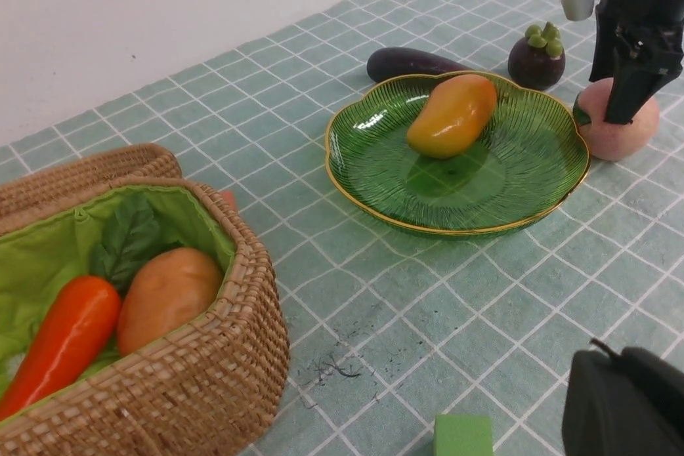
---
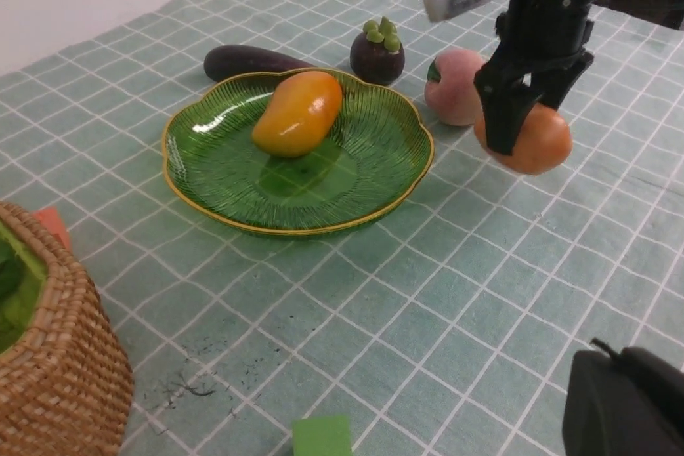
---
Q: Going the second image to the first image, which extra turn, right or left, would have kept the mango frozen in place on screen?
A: Right.
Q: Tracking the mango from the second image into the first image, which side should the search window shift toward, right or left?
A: Right.
